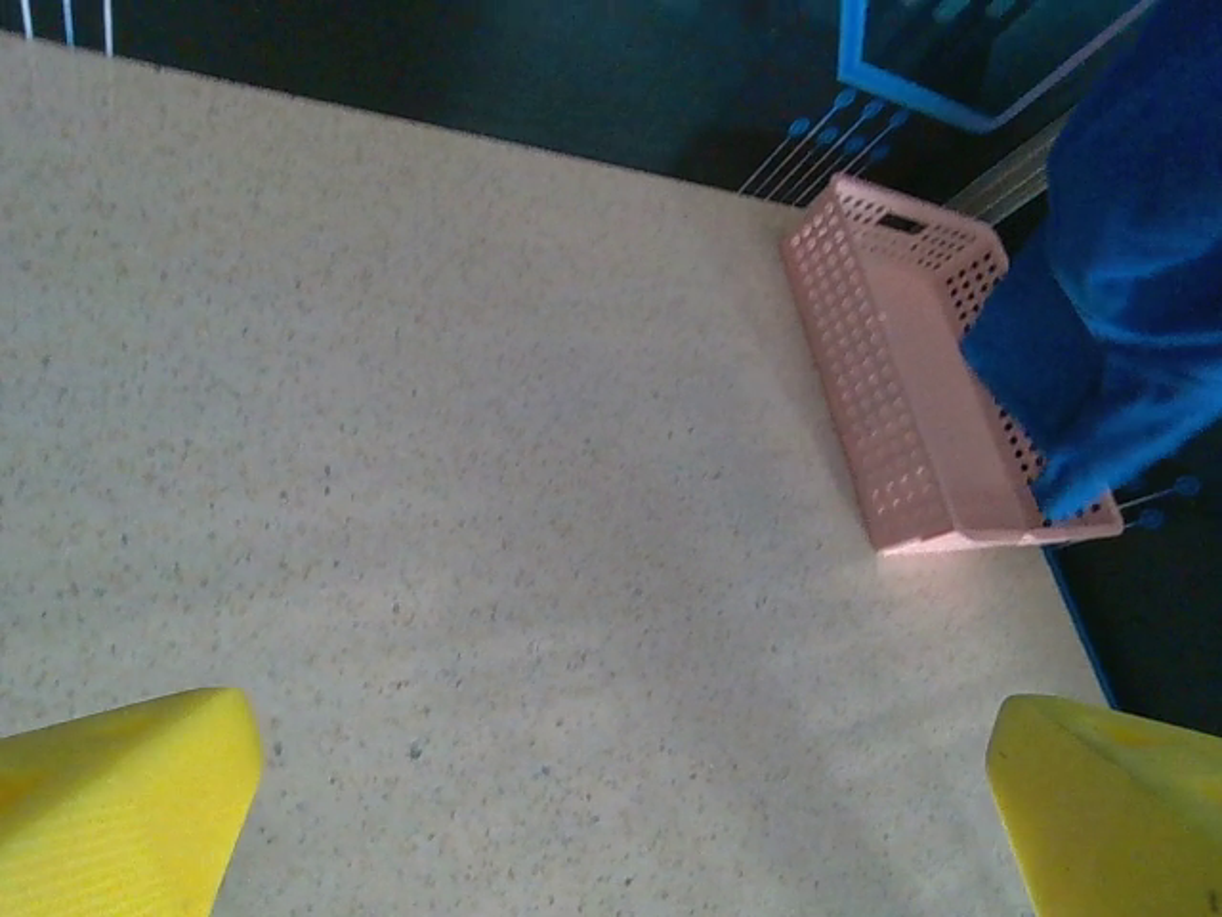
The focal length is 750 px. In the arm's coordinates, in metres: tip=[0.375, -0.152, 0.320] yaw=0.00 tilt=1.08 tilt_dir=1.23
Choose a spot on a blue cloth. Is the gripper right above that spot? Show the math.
Blue cloth: at (1096, 339)
Where the gripper would land: (257, 822)
Error right in the image ≈ 0.288 m
Error up in the image ≈ 0.209 m
Image right, in the arm's axes = (cos(yaw), sin(yaw)) = (cos(0.00), sin(0.00)) = (1.000, 0.000)
Image up, in the arm's axes = (-sin(yaw), cos(yaw)) = (0.000, 1.000)
Move = error right · image right + error up · image up = 0.288 · (1.000, 0.000) + 0.209 · (0.000, 1.000) = (0.288, 0.209) m
Goal = tip + move = (0.375, -0.152) + (0.288, 0.209) = (0.663, 0.057) m
Length of the move = √(0.288² + 0.209²) = 0.356 m
Lined up (within 0.02 m)? 0.356 ≥ 0.02, so no
